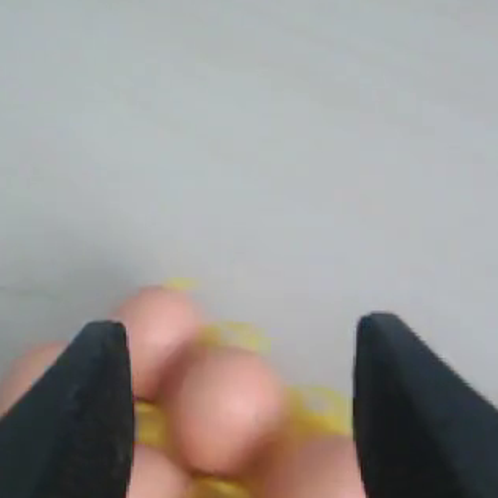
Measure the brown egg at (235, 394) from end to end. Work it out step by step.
True span ≈ 4.2 cm
Opposite edges: (180, 452), (266, 362)
Span in pixels = sqrt((266 - 180)^2 + (452 - 362)^2) = 124 px
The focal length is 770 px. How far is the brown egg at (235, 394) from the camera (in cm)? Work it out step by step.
Distance from the camera = focal length * true span / span in pixels = 770 * 4.2 / 124 = 26.1 cm
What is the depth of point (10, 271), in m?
0.411
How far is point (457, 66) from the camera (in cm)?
46.1
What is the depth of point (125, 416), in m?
0.111
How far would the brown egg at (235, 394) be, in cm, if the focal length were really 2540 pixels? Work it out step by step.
Distance from the camera = focal length * true span / span in pixels = 2540 * 4.2 / 124 = 86.0 cm
